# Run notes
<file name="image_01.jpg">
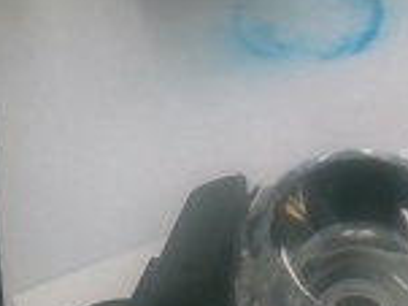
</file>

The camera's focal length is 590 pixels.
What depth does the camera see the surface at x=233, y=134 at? About 17.2 cm.
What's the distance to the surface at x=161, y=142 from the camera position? 17.6 cm from the camera.
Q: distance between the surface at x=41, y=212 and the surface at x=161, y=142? Roughly 3.8 cm.
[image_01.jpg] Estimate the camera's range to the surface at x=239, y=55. Close to 18.9 cm.
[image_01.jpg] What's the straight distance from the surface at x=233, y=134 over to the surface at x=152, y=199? Roughly 3.0 cm in a straight line.
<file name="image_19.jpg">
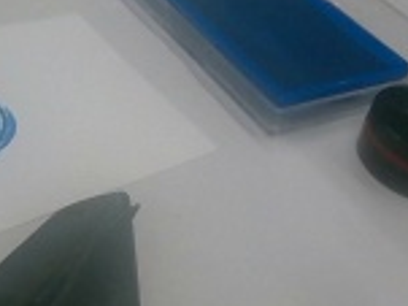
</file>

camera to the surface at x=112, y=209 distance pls Estimated at 9.2 cm.
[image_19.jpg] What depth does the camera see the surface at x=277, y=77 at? 24.7 cm from the camera.
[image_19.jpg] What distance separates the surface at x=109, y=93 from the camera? Around 24.3 cm.
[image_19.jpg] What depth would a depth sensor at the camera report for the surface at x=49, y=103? 23.1 cm, roughly.
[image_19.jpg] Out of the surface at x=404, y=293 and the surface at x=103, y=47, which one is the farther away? The surface at x=103, y=47 is further.
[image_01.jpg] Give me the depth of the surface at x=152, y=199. Roughly 16.5 cm from the viewpoint.
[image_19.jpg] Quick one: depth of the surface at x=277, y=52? It's 26.3 cm away.
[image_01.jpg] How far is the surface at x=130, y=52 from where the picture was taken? That's 20.0 cm.
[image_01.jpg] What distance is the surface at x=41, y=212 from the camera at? The depth is 17.1 cm.
